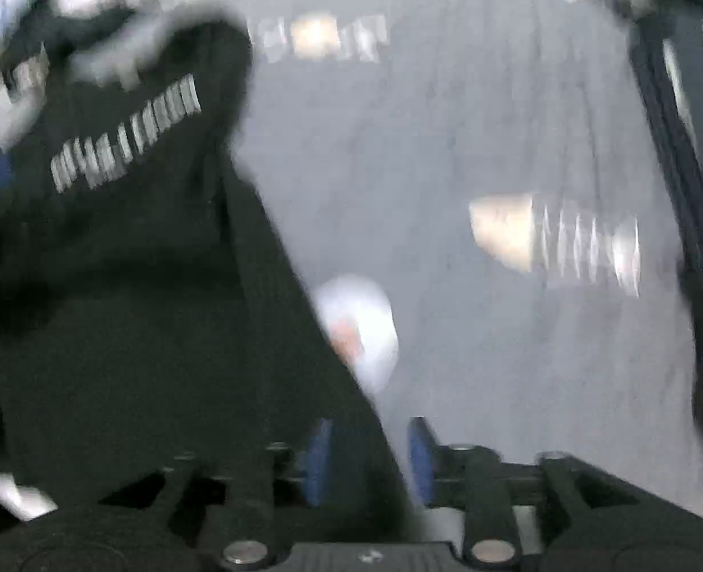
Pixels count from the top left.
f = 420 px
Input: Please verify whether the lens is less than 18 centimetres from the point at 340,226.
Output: Nope
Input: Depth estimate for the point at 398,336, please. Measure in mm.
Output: 279 millimetres, roughly.
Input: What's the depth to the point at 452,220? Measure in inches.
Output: Looks like 12 inches.
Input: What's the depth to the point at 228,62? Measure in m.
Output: Close to 0.41 metres.
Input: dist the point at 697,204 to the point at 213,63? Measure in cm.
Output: approx 48 centimetres
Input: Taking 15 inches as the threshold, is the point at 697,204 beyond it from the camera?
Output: Nope
